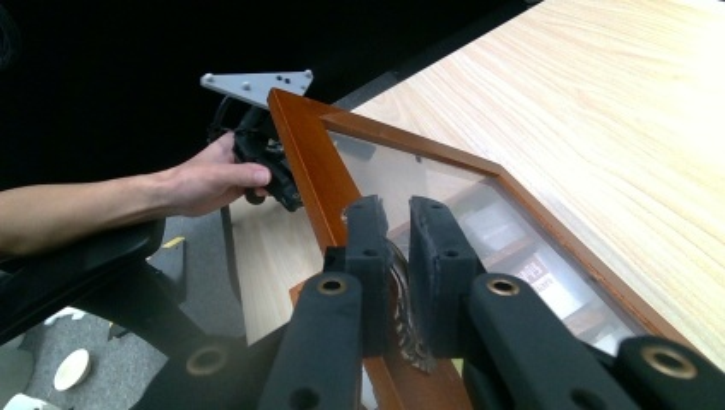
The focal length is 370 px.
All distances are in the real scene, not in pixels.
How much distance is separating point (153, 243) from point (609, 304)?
1.354 feet

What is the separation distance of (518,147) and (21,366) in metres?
2.03

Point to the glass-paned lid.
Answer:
(445, 197)

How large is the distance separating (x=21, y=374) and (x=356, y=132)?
77.95 inches

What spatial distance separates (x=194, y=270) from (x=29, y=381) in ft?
2.56

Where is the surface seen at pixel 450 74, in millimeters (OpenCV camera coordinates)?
(118, -173, 493)

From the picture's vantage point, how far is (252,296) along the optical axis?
15.48 inches

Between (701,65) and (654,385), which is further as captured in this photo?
(701,65)

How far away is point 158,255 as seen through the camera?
1.66 metres

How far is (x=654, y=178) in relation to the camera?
0.31 meters

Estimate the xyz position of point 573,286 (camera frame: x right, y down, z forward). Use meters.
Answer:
(0.136, 0.053, 0.237)

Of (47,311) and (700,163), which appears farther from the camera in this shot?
(47,311)

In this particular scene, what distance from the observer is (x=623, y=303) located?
224mm

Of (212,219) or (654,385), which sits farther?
(212,219)

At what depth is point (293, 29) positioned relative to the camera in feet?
2.62

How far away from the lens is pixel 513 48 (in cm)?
47.4

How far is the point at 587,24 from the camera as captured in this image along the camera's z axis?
0.45m

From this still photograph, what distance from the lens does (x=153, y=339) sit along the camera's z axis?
0.51 meters
